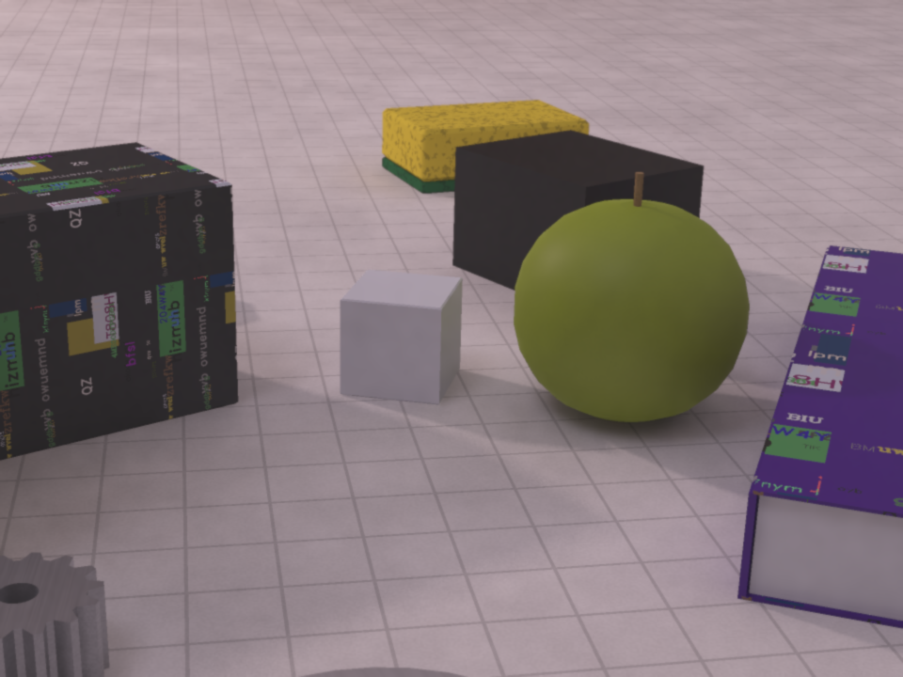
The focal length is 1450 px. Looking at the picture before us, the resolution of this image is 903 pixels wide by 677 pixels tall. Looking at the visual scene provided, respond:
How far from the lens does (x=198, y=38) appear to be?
45.76 inches

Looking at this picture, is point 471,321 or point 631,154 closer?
point 471,321

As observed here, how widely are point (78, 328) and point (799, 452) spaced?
0.20 meters

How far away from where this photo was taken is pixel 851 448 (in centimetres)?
36.8

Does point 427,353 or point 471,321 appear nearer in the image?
point 427,353

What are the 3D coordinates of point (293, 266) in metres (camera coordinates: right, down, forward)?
(-0.065, -0.030, 0.598)

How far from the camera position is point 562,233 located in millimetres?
436

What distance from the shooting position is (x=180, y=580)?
0.36m

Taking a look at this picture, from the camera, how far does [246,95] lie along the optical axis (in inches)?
37.07

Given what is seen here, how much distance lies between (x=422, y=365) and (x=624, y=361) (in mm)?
71

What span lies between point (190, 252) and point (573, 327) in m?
0.12

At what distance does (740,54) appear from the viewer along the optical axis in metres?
1.16

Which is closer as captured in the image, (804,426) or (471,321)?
(804,426)

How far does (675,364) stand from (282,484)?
119 millimetres

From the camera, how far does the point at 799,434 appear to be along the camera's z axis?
1.230 ft

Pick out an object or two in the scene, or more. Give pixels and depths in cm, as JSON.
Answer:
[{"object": "cube", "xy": [401, 336], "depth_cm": 45.8}]

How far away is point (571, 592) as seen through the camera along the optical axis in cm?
35.5

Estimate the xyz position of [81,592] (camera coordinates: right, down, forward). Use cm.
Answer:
(-7.9, 5.4, 30.9)
